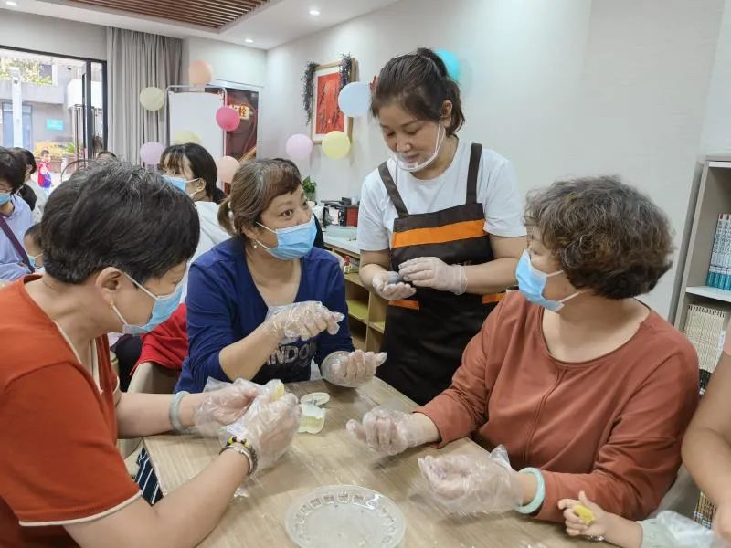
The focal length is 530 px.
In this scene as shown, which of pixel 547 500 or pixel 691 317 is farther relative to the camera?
pixel 691 317

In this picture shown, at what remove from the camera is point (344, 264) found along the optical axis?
448 centimetres

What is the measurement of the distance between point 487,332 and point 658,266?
47cm

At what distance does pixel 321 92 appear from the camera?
5.71 metres

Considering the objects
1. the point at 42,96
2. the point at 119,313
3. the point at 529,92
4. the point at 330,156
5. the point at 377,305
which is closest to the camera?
the point at 119,313

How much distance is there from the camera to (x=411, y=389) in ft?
6.44

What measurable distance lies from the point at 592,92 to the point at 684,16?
504 mm

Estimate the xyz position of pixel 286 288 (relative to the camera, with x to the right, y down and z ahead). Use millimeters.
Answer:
(-265, 47, 1788)

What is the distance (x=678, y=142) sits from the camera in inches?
96.0

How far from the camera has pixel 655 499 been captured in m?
1.15

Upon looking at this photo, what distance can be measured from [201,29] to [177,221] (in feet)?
20.6

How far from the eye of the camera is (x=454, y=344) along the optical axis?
193 cm

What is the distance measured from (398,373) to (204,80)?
5.51m

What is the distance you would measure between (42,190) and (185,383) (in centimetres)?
430

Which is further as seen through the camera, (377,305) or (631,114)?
(377,305)

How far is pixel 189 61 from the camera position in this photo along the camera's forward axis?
6762 millimetres

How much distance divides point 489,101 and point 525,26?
53 centimetres

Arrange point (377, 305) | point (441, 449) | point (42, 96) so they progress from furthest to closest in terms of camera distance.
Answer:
point (42, 96) > point (377, 305) > point (441, 449)

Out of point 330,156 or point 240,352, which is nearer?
point 240,352

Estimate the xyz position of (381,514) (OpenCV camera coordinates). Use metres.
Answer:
(0.03, 0.48, 1.05)

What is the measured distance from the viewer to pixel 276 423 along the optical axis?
115 cm

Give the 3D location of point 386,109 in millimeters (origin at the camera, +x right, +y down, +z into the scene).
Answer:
(71, -548, 1773)

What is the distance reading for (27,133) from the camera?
7133mm
